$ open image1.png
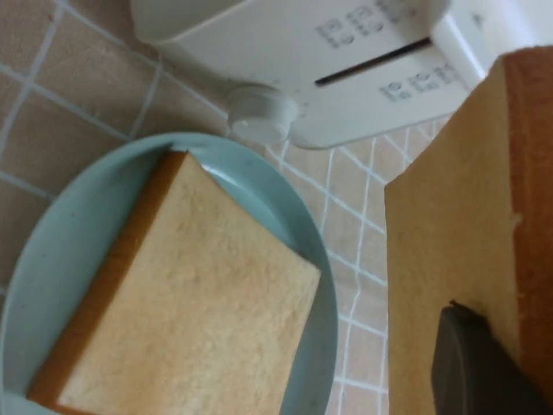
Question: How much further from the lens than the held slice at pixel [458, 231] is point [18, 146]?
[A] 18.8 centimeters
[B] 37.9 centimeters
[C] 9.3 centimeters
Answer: [C]

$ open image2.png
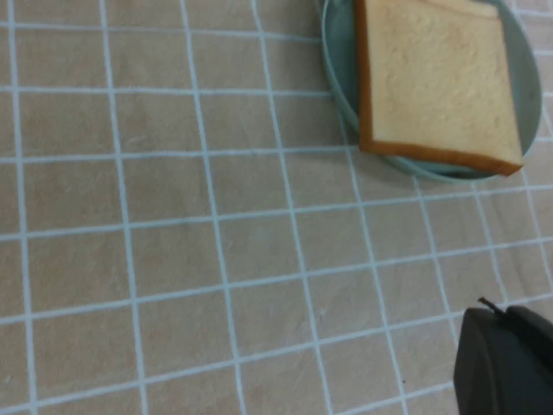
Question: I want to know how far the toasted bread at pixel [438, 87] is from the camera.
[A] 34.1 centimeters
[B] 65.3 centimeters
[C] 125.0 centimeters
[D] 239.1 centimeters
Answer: [A]

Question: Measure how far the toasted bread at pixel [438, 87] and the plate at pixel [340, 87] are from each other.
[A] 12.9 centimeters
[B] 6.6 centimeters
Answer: [B]

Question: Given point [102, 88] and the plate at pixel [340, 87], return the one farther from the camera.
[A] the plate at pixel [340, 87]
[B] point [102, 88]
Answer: [A]

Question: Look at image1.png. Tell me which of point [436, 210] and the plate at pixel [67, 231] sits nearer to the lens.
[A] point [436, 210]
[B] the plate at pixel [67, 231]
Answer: [A]

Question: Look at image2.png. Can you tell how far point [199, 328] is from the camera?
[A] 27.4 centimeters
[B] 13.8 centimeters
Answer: [A]

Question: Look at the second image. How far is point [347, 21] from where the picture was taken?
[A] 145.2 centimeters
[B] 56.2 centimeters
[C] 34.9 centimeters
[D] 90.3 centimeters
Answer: [C]

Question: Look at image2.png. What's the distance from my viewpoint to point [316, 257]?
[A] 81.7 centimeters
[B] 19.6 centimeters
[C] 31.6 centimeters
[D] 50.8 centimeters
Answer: [C]

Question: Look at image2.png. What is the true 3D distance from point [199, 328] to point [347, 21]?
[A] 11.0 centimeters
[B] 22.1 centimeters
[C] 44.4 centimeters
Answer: [B]

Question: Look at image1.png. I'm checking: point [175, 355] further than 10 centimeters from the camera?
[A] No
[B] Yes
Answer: [B]

